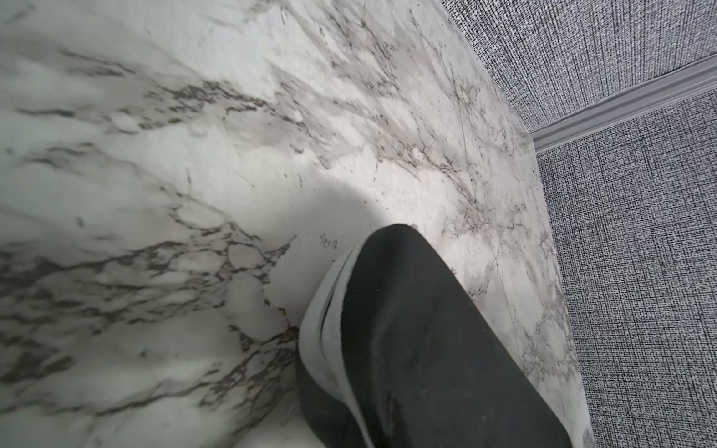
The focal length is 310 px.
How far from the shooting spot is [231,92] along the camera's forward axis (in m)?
0.115

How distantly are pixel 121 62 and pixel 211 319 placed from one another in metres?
0.072

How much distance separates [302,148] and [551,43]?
50.2cm

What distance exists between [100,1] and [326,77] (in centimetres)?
8.8

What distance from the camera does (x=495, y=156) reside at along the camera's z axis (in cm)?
37.6

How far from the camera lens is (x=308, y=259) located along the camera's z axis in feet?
0.404

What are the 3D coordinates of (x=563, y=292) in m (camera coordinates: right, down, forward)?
(0.367, 0.114, 0.527)

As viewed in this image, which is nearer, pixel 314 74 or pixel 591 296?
pixel 314 74

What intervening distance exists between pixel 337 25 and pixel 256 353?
165 millimetres

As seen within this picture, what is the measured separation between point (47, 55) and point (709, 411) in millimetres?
813

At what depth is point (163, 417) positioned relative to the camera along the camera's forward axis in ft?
0.253

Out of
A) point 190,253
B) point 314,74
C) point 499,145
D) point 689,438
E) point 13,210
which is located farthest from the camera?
point 689,438

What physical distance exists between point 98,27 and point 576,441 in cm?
56.7

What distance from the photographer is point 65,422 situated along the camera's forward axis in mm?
65

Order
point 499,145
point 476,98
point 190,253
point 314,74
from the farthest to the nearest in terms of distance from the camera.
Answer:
1. point 499,145
2. point 476,98
3. point 314,74
4. point 190,253

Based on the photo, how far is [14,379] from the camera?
0.062 m

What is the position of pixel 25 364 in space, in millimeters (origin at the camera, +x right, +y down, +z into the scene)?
(-68, 27, 63)

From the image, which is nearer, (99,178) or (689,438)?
(99,178)

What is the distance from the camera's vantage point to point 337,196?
14.5 cm

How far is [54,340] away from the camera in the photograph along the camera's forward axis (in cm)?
6.7

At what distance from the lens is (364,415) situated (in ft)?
0.261

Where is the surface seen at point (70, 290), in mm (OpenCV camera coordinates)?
(-65, 14, 71)

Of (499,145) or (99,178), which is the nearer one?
(99,178)
